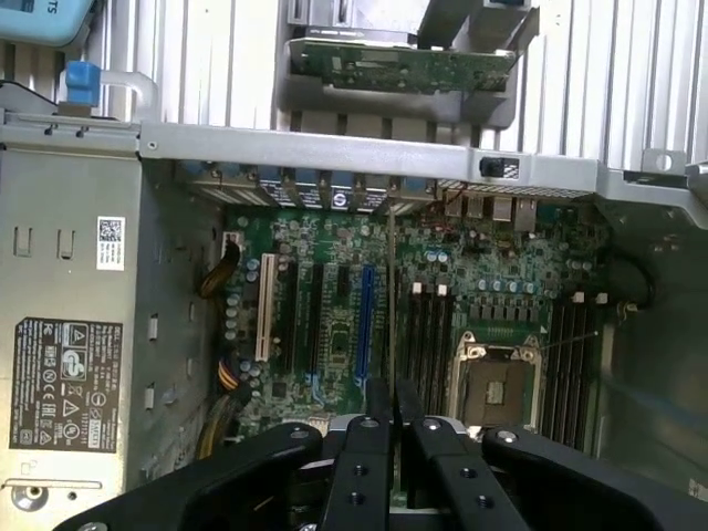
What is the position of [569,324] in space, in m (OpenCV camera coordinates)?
(0.185, 0.046, 0.371)

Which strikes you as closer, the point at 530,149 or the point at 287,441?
the point at 287,441

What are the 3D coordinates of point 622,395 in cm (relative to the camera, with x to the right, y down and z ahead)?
(22.2, 10.3, 35.5)

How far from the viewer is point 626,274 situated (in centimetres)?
34.9

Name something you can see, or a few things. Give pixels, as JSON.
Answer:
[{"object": "ram", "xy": [393, 299]}]

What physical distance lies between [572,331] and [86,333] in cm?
35.7

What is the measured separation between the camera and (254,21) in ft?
1.223

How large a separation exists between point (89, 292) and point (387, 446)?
0.585 ft

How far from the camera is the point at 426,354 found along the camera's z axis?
1.207ft

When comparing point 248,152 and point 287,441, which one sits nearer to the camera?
point 287,441

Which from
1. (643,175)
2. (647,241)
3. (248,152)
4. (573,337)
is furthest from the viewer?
(573,337)

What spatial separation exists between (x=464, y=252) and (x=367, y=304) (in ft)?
0.301

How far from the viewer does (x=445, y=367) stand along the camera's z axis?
0.369 meters

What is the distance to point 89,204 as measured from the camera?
0.208 m

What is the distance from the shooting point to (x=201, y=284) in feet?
1.055

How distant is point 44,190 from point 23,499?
15.2 centimetres

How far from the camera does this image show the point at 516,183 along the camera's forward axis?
0.708ft

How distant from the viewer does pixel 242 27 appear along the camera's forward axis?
37.2 centimetres
